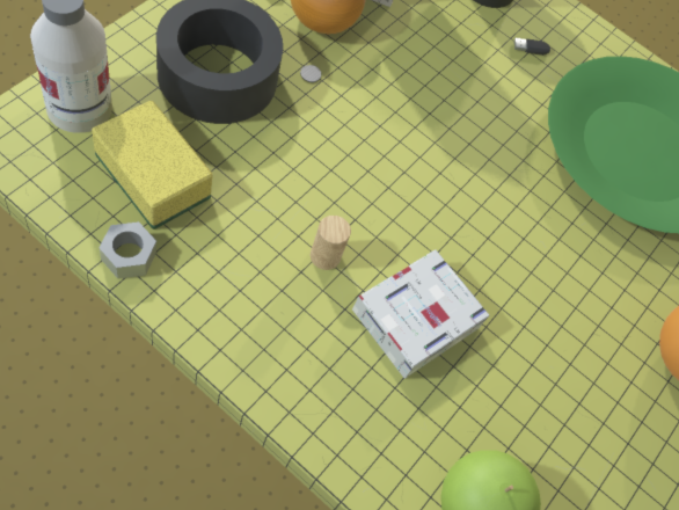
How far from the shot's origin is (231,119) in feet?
2.422

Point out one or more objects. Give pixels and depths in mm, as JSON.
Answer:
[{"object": "plate", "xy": [630, 139], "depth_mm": 817}, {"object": "sponge", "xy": [152, 164], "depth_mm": 663}, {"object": "plug", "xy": [532, 46], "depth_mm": 847}, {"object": "bottle", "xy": [72, 62], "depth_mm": 631}]

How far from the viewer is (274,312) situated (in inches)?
26.07

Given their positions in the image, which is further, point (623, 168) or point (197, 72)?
point (623, 168)

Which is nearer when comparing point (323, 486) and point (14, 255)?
point (323, 486)

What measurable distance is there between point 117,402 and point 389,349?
2.599 feet

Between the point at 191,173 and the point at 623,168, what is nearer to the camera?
the point at 191,173

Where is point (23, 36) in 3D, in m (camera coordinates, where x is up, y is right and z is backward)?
(0.439, -0.634, -1.624)

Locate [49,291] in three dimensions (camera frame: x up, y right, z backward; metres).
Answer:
(-0.062, -0.496, -1.383)

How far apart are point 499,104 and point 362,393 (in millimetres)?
341

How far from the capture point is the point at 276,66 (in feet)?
2.368

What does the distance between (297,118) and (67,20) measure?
228 millimetres

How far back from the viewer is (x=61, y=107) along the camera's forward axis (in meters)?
0.678

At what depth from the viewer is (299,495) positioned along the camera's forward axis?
1.299 metres

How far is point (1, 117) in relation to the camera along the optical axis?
0.702 metres

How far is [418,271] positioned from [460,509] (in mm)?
196

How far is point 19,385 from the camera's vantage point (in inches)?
51.15

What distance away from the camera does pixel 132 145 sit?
0.668 m
